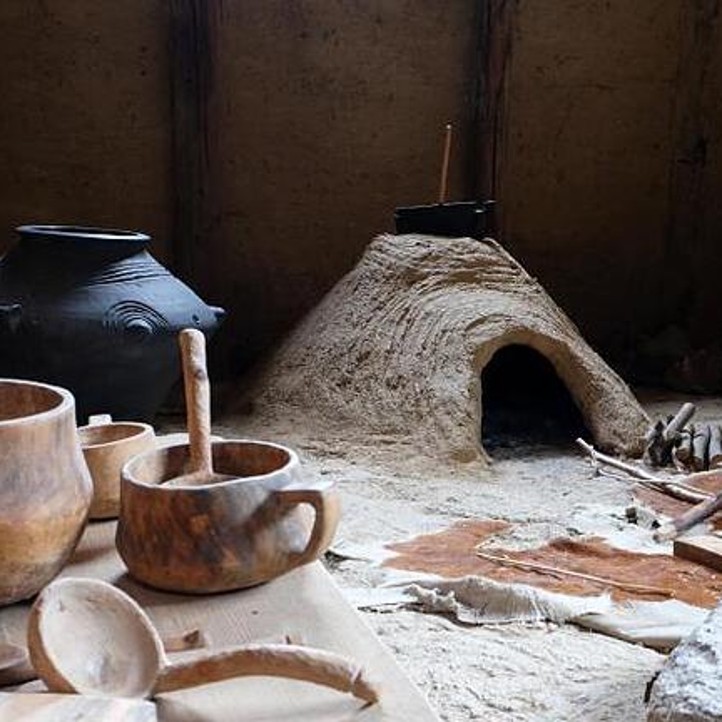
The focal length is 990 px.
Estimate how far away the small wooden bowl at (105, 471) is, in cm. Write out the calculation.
Endpoints: (108, 415), (108, 519)
Real size ≈ 13.3 cm
Apparent size = 519 − 415 = 104 px
Depth = focal length × real size / apparent size = 990 × 13.3 / 104 = 126.6 cm
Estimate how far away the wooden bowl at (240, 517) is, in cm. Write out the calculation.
Endpoints: (117, 517), (338, 517)
Real size ≈ 23.0 cm
Apparent size = 338 − 117 = 221 px
Depth = focal length × real size / apparent size = 990 × 23.0 / 221 = 103.0 cm
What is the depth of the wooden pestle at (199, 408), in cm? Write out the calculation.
Endpoints: (183, 330), (210, 484)
Real size ≈ 18.5 cm
Apparent size = √((210 − 183)² + (484 − 330)²) = 156 px
Depth = focal length × real size / apparent size = 990 × 18.5 / 156 = 117.4 cm
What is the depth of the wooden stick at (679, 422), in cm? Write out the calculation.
Endpoints: (693, 403), (664, 442)
Real size ≈ 19.8 cm
Apparent size = √((693 − 664)² + (442 − 403)²) = 49 px
Depth = focal length × real size / apparent size = 990 × 19.8 / 49 = 400.0 cm
